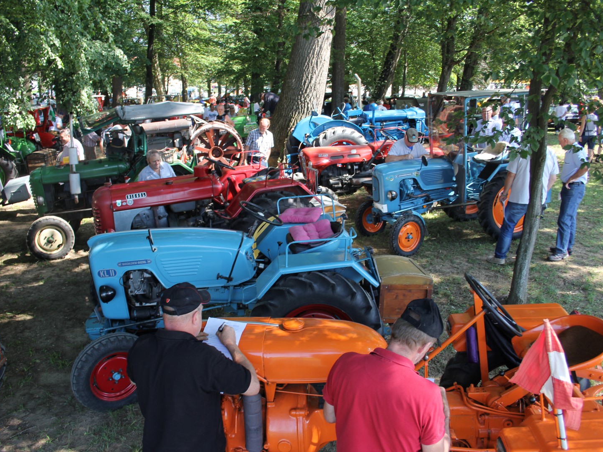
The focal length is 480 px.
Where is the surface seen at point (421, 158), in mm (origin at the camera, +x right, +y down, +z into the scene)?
(1632, -917, 6580)

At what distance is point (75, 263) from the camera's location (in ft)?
20.6

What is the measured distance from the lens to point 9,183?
7.72 metres

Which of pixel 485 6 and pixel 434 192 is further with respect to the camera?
pixel 434 192

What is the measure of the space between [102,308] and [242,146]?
20.3ft

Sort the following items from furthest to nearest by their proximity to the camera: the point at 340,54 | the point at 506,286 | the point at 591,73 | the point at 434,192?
the point at 340,54 > the point at 434,192 > the point at 506,286 > the point at 591,73

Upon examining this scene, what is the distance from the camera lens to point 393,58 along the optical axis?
1764cm

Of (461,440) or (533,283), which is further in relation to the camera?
(533,283)

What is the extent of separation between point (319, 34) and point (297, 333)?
284cm

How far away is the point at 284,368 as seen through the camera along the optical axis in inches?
101

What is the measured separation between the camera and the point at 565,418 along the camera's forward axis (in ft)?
7.04

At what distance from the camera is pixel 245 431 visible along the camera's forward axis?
2524 millimetres

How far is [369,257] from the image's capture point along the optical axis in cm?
386

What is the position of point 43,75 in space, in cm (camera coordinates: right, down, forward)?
(-506, -296, 941)

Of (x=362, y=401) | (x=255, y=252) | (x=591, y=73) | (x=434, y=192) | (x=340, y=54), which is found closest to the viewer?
(x=362, y=401)

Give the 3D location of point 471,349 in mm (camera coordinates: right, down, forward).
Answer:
(1030, 749, 2941)

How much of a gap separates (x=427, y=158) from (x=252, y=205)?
333 cm

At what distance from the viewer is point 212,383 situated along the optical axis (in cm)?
206

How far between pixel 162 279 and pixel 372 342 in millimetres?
1783

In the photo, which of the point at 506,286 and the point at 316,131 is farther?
the point at 316,131

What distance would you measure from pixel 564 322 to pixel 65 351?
397cm

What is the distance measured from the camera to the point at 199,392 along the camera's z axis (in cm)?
205

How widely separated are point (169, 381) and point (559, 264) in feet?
17.2
